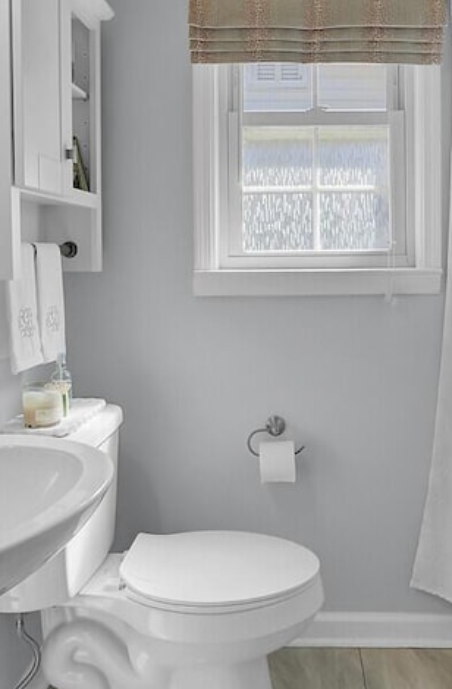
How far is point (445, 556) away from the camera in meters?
2.59

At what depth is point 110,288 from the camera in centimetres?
266

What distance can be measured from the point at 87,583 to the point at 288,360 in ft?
2.76

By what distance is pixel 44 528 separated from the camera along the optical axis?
1.08m

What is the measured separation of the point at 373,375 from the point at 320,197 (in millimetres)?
545

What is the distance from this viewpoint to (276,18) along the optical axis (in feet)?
8.14

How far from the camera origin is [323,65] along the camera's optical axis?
2.59 metres

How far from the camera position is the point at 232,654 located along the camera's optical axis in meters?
2.04

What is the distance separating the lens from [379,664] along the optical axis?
2.62 m

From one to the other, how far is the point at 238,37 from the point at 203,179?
42cm

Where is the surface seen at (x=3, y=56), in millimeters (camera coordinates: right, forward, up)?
(-446, 1822, 580)

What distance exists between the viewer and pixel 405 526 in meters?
2.69

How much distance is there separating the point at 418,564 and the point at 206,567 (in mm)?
770

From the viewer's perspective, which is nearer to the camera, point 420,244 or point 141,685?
point 141,685

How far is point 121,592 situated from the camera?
2.15m

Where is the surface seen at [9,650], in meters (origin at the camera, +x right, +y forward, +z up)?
(-0.52, 2.31, -0.73)

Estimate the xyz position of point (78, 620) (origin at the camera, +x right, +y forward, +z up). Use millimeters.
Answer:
(-334, 2177, -629)

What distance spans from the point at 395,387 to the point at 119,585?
3.18ft

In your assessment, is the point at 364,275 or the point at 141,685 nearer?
the point at 141,685

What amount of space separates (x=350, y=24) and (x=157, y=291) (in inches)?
37.0
